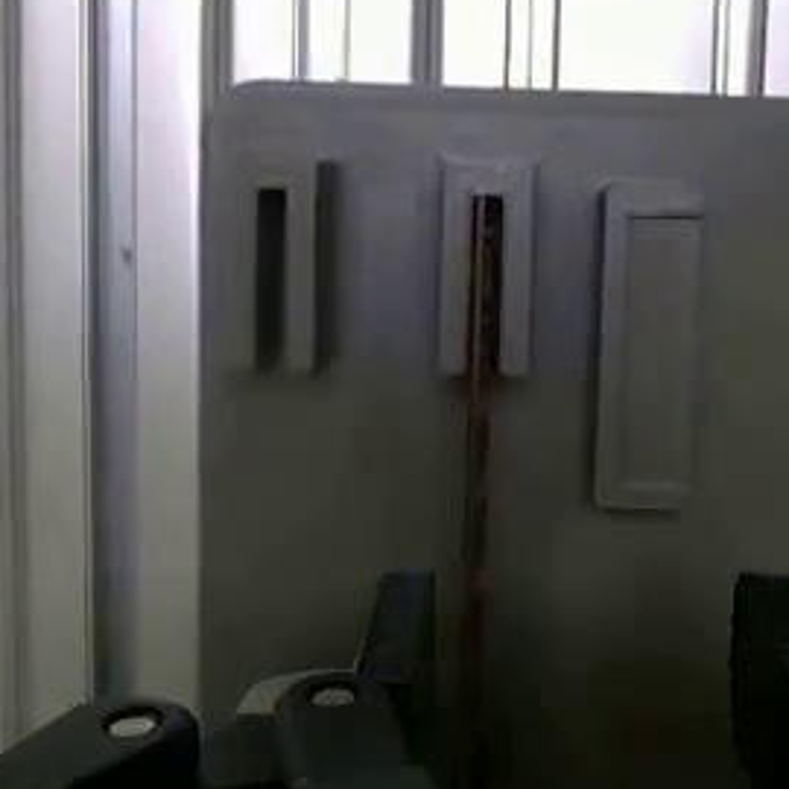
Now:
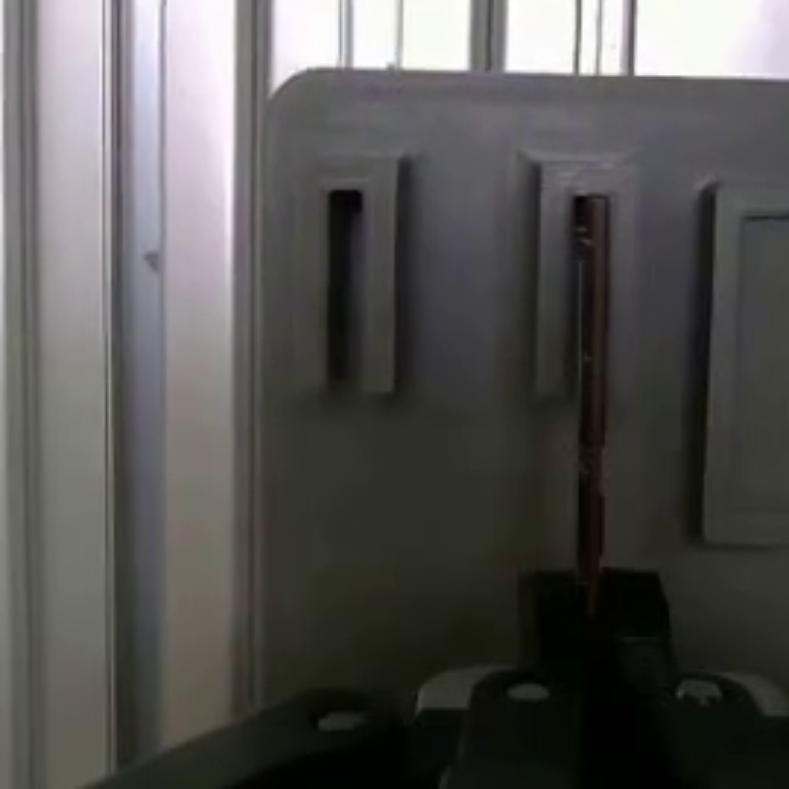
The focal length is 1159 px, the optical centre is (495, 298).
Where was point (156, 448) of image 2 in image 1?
[130, 422]
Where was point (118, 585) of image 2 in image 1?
[97, 543]
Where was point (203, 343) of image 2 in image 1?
[170, 329]
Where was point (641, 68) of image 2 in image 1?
[560, 84]
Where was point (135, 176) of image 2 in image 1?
[109, 180]
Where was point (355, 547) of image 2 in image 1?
[305, 510]
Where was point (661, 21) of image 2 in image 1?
[578, 42]
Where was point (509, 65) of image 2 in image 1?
[442, 81]
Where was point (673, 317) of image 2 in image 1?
[585, 307]
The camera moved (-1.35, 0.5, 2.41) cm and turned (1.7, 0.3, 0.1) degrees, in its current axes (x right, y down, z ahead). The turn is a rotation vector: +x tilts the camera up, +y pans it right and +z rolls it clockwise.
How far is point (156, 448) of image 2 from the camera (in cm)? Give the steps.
In image 1: (130, 422)
Lens distortion: small
With the camera's turn undone = (130, 422) rotated by (-1.7, -0.3, -0.1) degrees = (122, 458)
Parallax in x = 122 − 156 = -34 px
Pixels from centre = 122 − 495 = -373 px
Depth = (focal length × move right − pixels from centre × move ahead) ÷ parallax = (1159 × (-1.35) − (-373) × 2.41) ÷ (-34) = (-1564.65 − (-898.93)) ÷ (-34) = -665.72 ÷ (-34) = 19.6 cm
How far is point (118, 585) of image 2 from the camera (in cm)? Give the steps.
In image 1: (97, 543)
Lens distortion: small
With the camera's turn undone = (97, 543) rotated by (-1.7, -0.3, -0.1) degrees = (88, 580)
Parallax in x = 88 − 118 = -30 px
Pixels from centre = 88 − 495 = -407 px
Depth = (focal length × move right − pixels from centre × move ahead) ÷ parallax = (1159 × (-1.35) − (-407) × 2.41) ÷ (-30) = (-1564.65 − (-980.87)) ÷ (-30) = -583.78 ÷ (-30) = 19.5 cm
